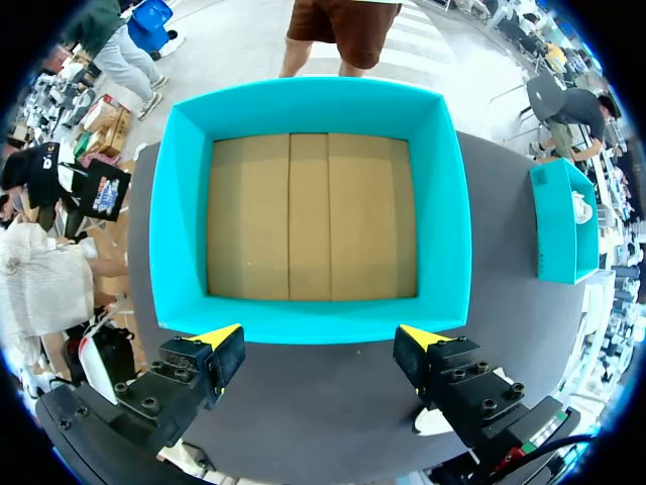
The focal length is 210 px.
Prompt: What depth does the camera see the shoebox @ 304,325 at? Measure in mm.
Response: around 230 mm

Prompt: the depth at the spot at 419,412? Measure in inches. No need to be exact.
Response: around 13 in

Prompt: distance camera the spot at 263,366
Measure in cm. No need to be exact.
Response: around 34 cm

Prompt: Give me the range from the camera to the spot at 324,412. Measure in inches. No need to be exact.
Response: around 13 in

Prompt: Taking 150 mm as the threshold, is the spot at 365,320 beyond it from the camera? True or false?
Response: true

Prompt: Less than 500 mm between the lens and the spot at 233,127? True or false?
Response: true

